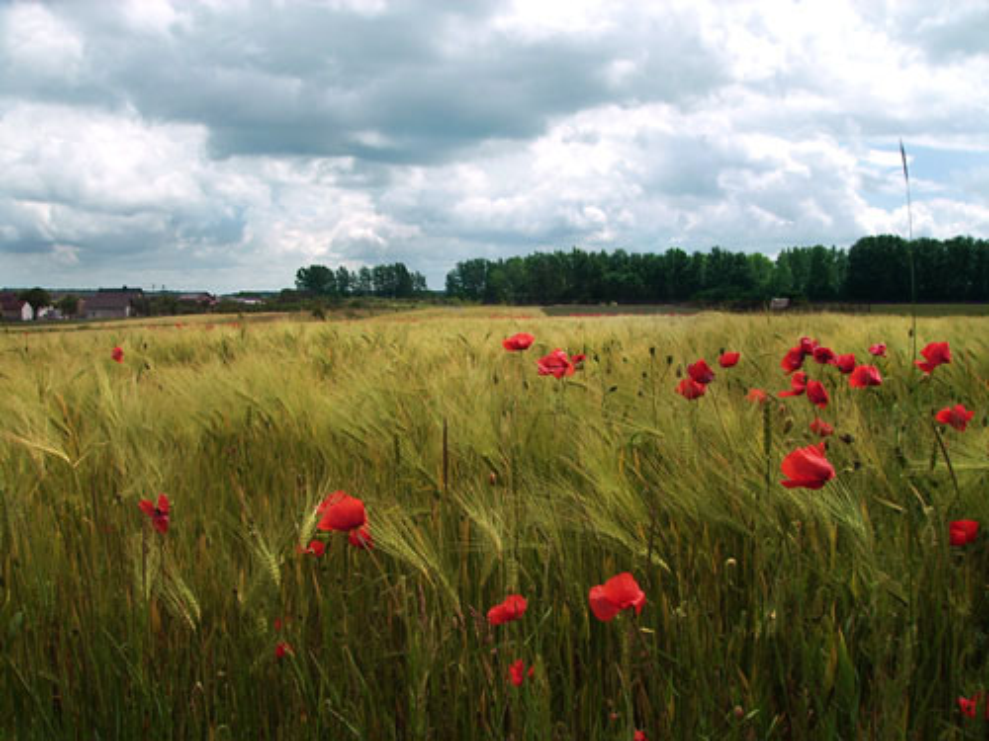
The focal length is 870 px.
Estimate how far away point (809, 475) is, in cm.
110.7
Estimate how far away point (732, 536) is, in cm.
111.9
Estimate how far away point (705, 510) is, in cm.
111.8
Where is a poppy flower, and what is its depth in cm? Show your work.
Pixel: (616, 597)
Endpoints: (592, 607), (637, 587)
Apparent size = √((637 − 592)² + (607 − 587)²) = 49 px
Actual size ≈ 6.3 cm
Depth = focal length × actual size ÷ apparent size = 870 × 6.3 ÷ 49 = 111.9 cm
